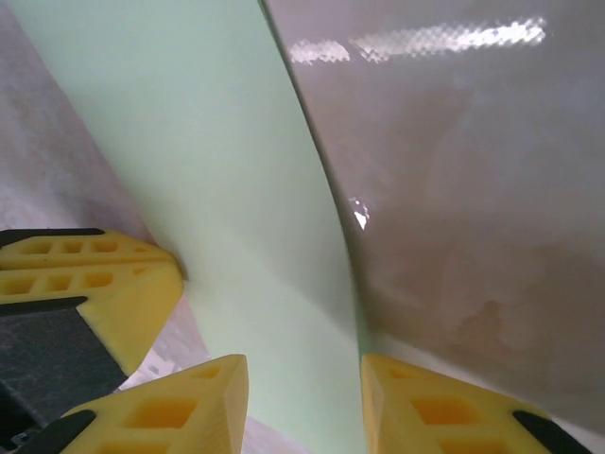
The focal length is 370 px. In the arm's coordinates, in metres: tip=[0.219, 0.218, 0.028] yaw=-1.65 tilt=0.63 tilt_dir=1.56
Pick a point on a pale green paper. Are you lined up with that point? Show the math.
Pale green paper: pixel (177, 85)
Spot straight below the gripper: (344, 327)
Error right in the picture ≈ -0.057 m
Error up in the picture ≈ 0.062 m
Picture right, in the arm's axes = (cos(yaw), sin(yaw)) = (cos(-1.65), sin(-1.65)) = (-0.079, -0.997)
Picture up, in the arm's axes = (-sin(yaw), cos(yaw)) = (0.997, -0.079)
Move = error right × picture right + error up × picture up = -0.057 × (-0.079, -0.997) + 0.062 × (0.997, -0.079) = (0.066, 0.052) m
Goal = tip + move = (0.219, 0.218) + (0.066, 0.052) = (0.285, 0.270) m
Length of the move = √(0.066² + 0.052²) = 0.084 m
Lined up (within 0.02 m)? 0.084 ≥ 0.02, so no
